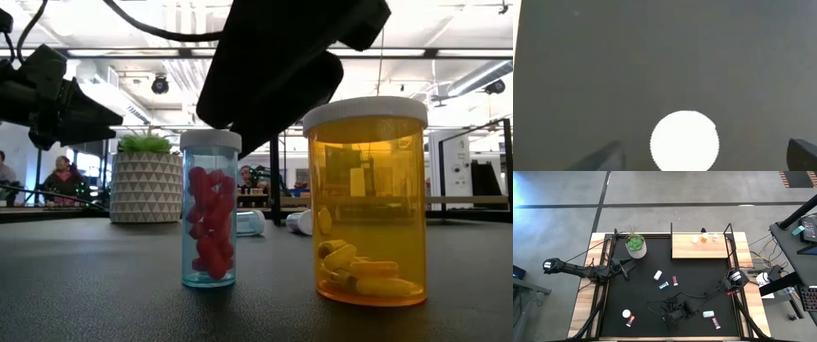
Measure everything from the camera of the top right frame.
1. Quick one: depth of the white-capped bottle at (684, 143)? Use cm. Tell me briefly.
10.9 centimetres from the camera.
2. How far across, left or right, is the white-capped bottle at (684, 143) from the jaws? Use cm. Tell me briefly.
Should be 1.1 centimetres left.
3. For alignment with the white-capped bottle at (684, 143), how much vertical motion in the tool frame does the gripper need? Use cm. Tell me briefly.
You need 0.4 centimetres up.
